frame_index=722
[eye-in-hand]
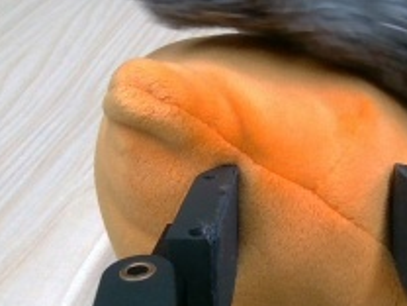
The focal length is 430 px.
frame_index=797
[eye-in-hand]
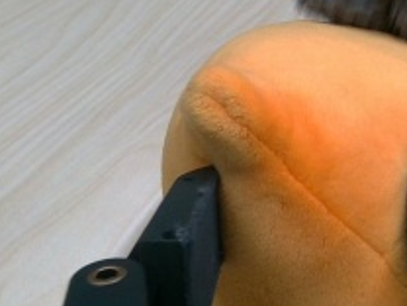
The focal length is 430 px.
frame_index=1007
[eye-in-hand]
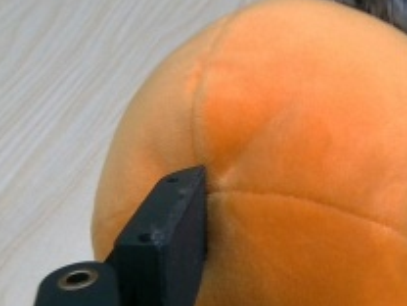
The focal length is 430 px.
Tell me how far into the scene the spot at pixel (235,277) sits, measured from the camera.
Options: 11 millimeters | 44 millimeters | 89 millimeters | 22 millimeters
89 millimeters
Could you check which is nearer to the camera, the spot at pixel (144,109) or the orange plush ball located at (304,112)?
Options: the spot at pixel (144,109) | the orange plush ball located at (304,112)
the orange plush ball located at (304,112)
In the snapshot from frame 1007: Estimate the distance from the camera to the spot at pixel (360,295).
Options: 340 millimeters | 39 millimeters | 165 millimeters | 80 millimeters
80 millimeters
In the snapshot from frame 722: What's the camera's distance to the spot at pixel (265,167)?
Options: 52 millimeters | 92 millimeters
92 millimeters
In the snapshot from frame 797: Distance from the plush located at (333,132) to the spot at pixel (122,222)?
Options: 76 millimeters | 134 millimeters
134 millimeters
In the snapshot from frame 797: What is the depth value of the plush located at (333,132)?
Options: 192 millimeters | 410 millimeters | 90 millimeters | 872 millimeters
90 millimeters
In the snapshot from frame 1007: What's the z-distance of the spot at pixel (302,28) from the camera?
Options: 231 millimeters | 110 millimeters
110 millimeters
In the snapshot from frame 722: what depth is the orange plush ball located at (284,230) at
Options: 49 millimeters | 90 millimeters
90 millimeters
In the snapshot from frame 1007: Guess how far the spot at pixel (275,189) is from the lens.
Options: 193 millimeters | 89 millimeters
89 millimeters
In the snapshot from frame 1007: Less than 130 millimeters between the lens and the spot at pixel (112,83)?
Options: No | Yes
No
